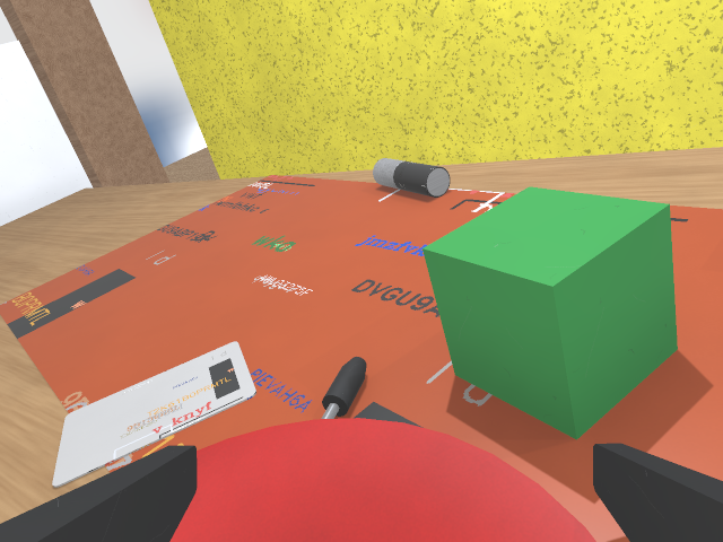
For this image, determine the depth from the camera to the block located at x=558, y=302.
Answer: 6.1 inches
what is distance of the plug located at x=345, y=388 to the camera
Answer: 8.5 inches
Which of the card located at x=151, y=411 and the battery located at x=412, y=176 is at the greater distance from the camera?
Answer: The battery
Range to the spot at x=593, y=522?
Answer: 5.9 inches
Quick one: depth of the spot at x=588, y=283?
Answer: 6.3 inches
